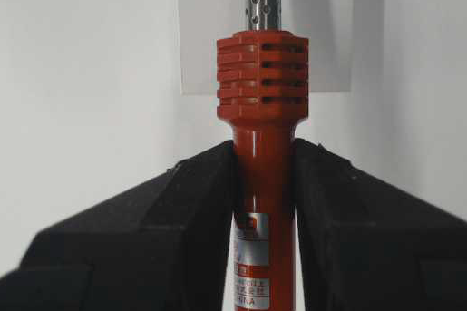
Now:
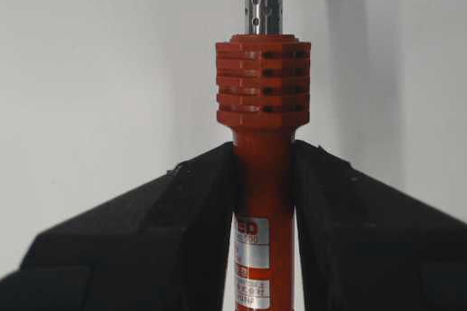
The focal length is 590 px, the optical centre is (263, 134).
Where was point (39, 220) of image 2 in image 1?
out of view
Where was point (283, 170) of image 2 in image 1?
moved
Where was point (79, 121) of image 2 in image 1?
hidden
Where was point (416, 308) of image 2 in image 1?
on the gripper
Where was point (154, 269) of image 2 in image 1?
on the gripper
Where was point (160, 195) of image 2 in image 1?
on the gripper
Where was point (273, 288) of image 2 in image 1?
moved
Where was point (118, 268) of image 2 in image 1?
on the gripper
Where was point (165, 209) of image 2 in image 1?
on the gripper
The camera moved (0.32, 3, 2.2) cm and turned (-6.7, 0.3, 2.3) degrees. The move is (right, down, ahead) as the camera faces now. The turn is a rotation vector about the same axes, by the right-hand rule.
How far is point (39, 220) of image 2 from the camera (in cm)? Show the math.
Same point in image 1: out of view, so can't triangulate
Depth: about 21.8 cm
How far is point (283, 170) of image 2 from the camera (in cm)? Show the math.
Same point in image 1: it moved, so can't triangulate
Depth: about 15.1 cm
